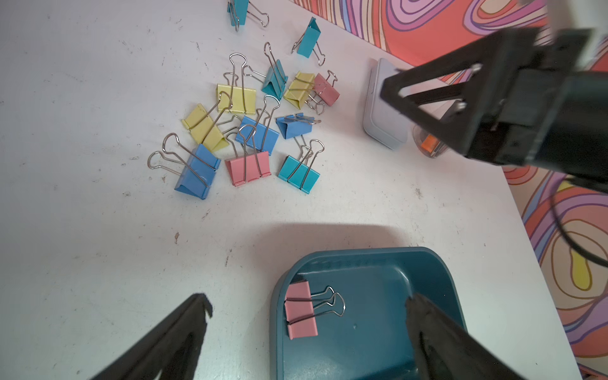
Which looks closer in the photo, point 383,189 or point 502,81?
point 502,81

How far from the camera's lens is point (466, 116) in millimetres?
140

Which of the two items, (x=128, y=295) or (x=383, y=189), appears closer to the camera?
(x=128, y=295)

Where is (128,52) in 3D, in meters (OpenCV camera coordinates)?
(-0.220, -0.158, 0.266)

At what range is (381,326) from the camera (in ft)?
0.921

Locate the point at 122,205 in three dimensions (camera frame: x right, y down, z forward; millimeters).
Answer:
(-182, 17, 211)

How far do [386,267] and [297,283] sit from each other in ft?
0.507

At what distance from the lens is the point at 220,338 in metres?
0.208

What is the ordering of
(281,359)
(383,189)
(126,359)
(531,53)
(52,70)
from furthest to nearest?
(383,189)
(52,70)
(281,359)
(531,53)
(126,359)

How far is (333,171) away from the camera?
1.122 feet

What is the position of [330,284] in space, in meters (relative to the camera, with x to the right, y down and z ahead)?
(0.033, 0.116, 0.270)

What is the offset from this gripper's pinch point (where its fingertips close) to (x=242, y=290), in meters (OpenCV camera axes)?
(-0.067, 0.055, 0.135)

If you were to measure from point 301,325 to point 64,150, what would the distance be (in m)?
0.285

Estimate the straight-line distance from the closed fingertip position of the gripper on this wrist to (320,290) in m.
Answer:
0.181

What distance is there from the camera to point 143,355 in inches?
2.48

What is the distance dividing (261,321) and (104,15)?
1.304 feet

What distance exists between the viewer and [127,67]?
0.258 metres

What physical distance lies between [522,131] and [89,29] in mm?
434

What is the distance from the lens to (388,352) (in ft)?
0.894

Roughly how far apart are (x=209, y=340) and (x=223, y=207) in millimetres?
125

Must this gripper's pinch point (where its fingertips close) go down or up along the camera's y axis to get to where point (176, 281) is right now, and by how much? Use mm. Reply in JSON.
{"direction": "down", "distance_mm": 37}

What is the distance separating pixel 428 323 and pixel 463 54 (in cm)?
15.5

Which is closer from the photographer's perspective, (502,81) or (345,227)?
(502,81)

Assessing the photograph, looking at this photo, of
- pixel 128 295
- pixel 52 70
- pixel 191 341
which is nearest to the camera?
pixel 191 341

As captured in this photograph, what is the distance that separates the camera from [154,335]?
70 millimetres

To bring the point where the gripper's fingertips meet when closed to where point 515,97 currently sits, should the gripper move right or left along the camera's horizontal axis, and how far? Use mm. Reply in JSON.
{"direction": "right", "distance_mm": 124}

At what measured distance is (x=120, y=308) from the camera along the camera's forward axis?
0.186 metres
